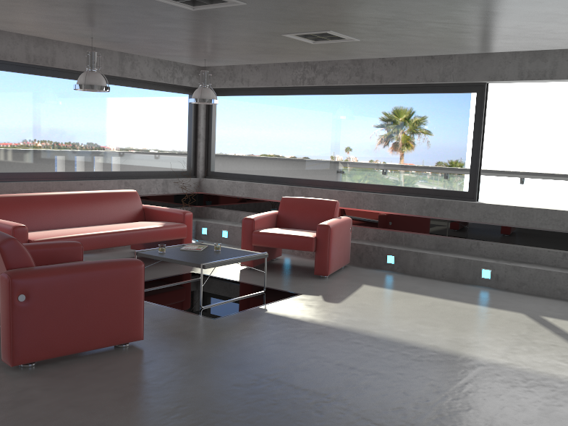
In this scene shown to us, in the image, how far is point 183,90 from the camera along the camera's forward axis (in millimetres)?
10499

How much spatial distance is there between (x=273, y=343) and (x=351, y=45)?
337 cm

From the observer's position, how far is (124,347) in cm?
484

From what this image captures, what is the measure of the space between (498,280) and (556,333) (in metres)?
1.86

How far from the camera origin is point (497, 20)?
523cm

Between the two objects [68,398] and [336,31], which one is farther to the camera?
[336,31]

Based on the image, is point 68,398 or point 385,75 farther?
point 385,75

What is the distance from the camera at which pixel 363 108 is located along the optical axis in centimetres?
920

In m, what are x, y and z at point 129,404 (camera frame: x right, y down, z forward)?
(-0.93, 1.15, 3.79)

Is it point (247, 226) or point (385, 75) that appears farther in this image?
point (385, 75)

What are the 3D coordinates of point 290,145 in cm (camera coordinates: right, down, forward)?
(10, -104, 997)

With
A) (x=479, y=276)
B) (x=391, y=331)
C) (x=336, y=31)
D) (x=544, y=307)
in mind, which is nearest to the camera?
(x=391, y=331)

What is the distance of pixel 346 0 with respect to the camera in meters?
4.74

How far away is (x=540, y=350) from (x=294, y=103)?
18.9 feet

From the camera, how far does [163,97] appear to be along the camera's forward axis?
10234mm

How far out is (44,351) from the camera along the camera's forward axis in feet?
14.3

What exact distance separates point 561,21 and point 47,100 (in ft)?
20.8

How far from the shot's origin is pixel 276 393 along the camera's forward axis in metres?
4.07

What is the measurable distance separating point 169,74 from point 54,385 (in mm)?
6883

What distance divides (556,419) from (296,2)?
339 cm

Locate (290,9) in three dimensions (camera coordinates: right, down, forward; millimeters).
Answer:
(51, -1609, 5145)

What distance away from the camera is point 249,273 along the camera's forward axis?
25.7 feet

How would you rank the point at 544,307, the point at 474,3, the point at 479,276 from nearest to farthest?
the point at 474,3 < the point at 544,307 < the point at 479,276
